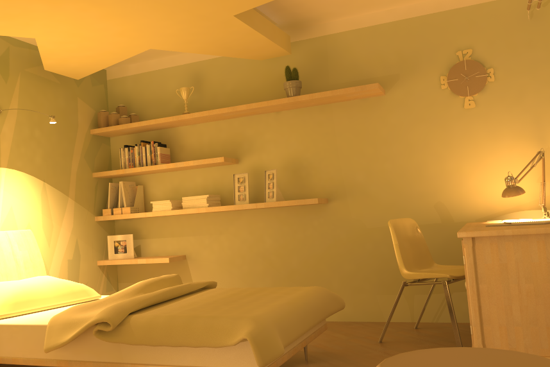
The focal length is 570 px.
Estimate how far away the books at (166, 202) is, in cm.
502.1
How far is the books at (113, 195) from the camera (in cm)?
526.3
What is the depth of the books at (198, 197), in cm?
488.7
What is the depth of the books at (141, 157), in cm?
514.4
